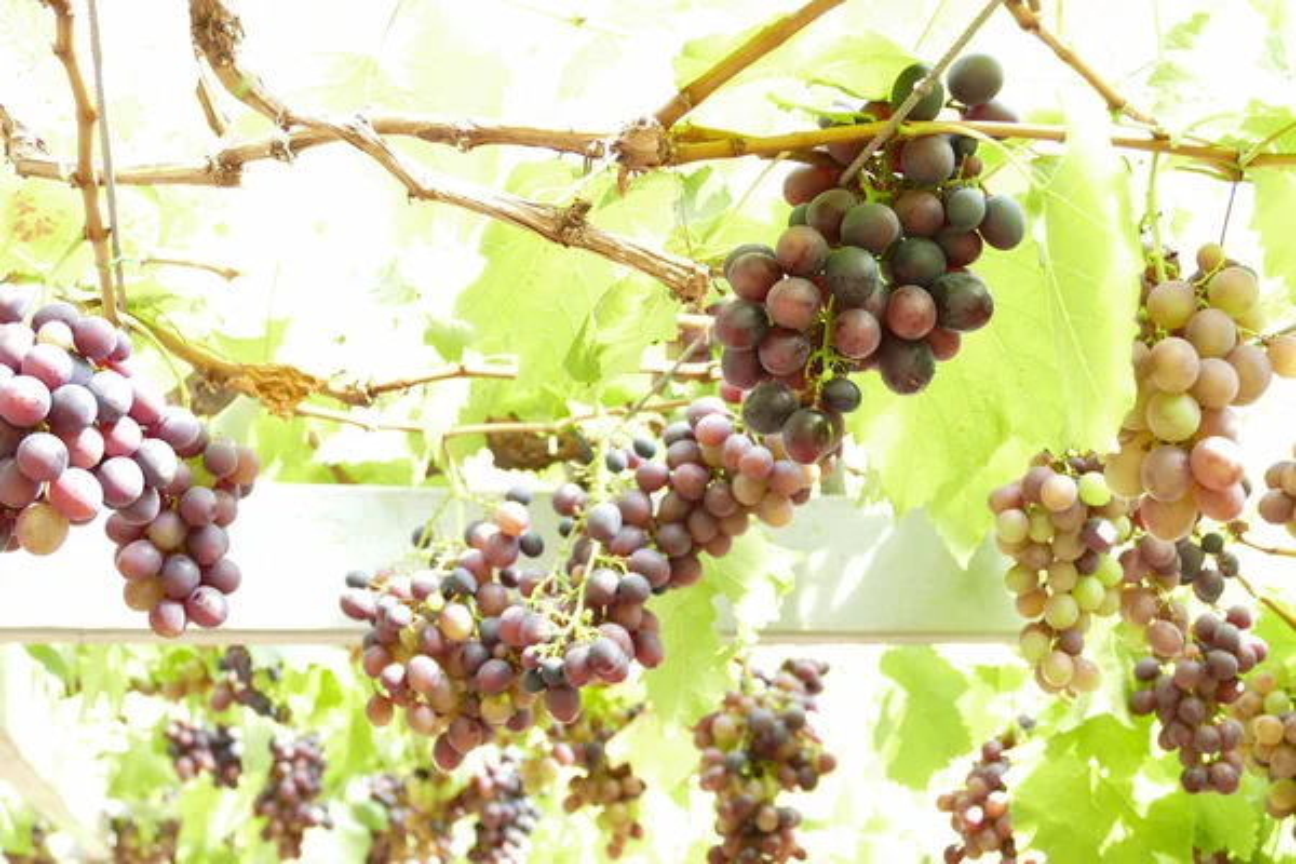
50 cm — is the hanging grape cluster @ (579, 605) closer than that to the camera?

no

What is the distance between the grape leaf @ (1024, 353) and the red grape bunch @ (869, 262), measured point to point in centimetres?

around 15.0 cm

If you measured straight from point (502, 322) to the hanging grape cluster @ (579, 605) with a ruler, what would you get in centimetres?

around 15.3 cm

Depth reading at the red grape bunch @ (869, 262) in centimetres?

around 70.4 cm

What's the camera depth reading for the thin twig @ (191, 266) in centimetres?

around 111.6 cm

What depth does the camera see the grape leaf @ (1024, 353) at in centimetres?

around 82.6 cm

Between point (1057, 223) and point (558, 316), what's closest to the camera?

point (1057, 223)

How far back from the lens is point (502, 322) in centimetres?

around 98.4 cm

